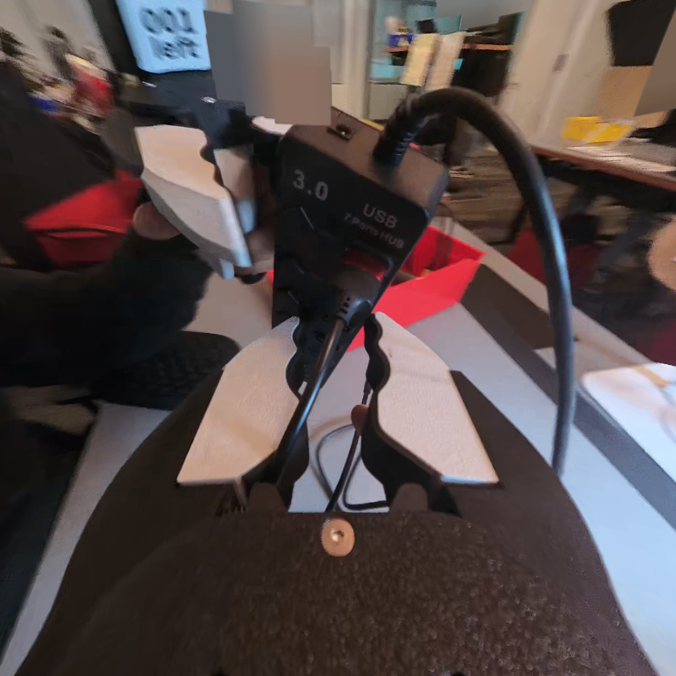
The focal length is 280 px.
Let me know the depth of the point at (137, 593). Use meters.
0.043 meters

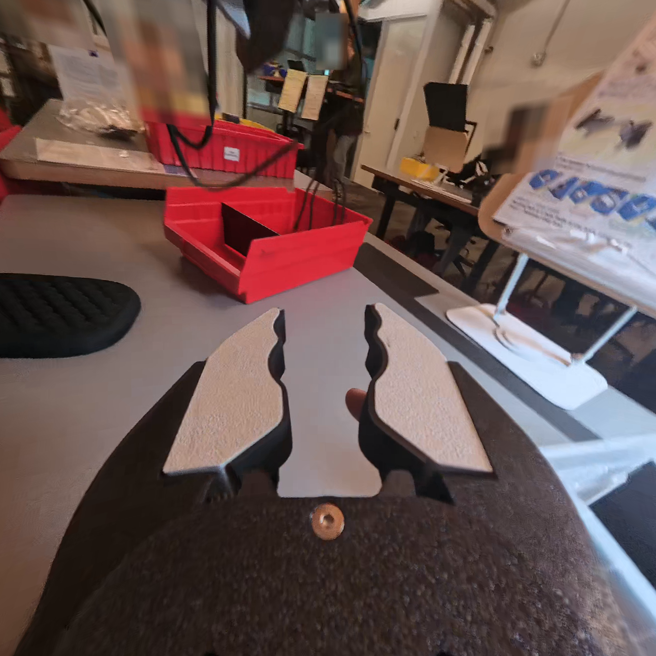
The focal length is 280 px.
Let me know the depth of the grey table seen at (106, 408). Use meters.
0.241 meters

